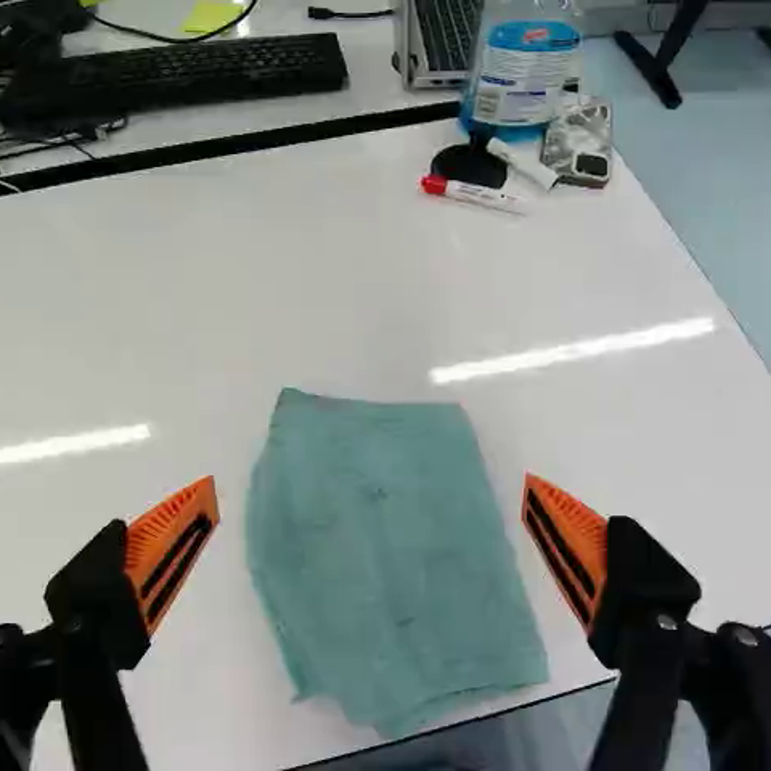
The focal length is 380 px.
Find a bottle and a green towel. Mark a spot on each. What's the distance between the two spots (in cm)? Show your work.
Bottle: pixel (527, 44), depth: about 36.8 cm
Green towel: pixel (379, 554), depth: about 26.6 cm
Difference across the image: about 48.1 cm
Depth difference = 36.8 - 26.6 = 10.2 cm
Total distance = sqrt(difference across the image^2 + depth difference^2) = sqrt(48.1^2 + 10.2^2) = 49.2 cm
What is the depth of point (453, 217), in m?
0.418
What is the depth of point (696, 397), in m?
0.334
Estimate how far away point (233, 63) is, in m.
0.484
